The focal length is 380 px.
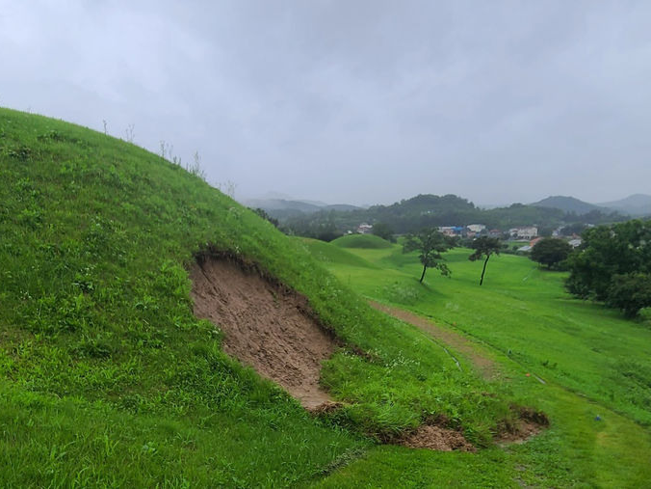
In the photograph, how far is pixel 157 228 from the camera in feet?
36.9

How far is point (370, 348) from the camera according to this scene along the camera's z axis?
41.1ft

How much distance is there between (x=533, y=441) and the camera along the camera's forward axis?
30.1 ft

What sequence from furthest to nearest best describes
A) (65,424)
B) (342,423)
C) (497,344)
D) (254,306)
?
(497,344), (254,306), (342,423), (65,424)

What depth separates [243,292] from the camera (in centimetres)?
1206

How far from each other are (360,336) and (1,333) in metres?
9.60

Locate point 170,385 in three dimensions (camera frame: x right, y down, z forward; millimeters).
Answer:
(-2761, 2512, 6659)

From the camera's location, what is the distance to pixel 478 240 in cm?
5803

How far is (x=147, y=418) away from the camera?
5579mm

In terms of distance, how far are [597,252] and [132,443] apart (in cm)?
5869

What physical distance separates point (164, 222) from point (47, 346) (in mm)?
6099

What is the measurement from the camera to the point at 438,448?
300 inches

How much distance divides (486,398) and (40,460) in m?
10.0

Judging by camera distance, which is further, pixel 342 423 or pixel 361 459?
pixel 342 423

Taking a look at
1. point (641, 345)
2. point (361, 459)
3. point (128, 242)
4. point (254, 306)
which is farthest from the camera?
point (641, 345)

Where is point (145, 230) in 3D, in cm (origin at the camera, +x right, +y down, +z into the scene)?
(-526, -42, 1090)

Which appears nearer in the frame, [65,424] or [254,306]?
[65,424]

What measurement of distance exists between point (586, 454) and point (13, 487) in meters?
10.9

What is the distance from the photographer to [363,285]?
34213 mm

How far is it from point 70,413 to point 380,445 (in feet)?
17.3

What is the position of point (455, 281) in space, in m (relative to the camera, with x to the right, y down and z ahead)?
(18.61, 5.29, 54.33)

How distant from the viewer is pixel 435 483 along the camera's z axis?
610 centimetres

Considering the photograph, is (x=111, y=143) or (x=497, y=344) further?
(x=497, y=344)
